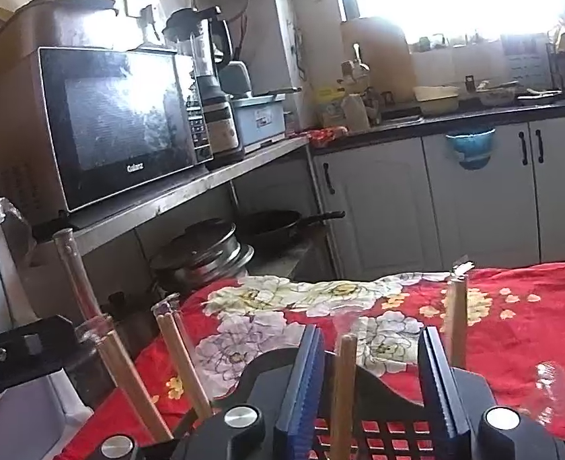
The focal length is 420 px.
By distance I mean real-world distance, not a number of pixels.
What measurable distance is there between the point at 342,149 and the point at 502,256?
0.752m

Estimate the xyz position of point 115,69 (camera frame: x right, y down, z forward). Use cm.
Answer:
(-31.3, -28.1, 66.4)

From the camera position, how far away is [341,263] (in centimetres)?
168.3

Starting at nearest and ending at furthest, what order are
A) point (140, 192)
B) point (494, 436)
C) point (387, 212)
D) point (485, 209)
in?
point (494, 436) < point (140, 192) < point (485, 209) < point (387, 212)

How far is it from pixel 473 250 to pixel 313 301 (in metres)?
1.138

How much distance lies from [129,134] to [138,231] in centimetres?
52.6

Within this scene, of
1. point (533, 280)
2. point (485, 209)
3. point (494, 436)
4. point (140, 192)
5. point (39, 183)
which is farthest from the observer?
point (485, 209)

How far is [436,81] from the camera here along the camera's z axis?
1817mm

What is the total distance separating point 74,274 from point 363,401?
46.1 cm

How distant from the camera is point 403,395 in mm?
351

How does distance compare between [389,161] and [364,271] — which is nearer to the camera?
[389,161]

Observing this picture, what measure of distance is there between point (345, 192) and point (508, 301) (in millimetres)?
1171

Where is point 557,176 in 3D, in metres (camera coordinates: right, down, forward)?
(0.999, -0.209, 1.271)

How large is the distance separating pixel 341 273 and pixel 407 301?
120.8cm

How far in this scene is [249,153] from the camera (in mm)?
1265

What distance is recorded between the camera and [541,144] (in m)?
1.261

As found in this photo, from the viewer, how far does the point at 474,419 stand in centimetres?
7.4

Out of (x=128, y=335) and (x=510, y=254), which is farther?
(x=510, y=254)

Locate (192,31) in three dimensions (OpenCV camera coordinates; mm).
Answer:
(-262, -518, 999)

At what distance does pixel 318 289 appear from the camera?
621 millimetres

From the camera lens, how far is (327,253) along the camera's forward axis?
1590 mm

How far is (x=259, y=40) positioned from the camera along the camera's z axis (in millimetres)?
1732

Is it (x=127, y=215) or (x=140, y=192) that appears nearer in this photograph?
(x=127, y=215)
